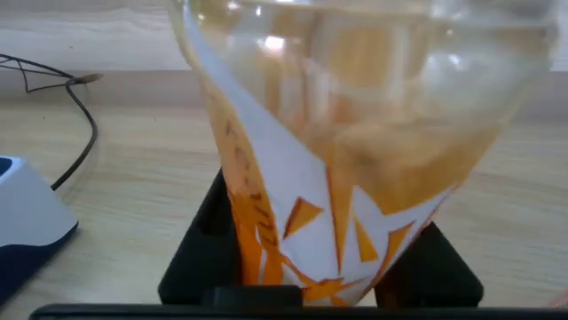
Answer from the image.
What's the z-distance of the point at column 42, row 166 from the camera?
Around 30.8 centimeters.
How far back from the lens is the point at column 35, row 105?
It's about 44.2 centimeters away.
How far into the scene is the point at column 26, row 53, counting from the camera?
Looks like 57.0 centimeters.
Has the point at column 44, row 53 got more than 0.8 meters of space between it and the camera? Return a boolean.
False
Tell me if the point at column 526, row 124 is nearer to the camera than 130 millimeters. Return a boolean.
False
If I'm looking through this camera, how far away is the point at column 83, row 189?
About 26.9 centimeters.
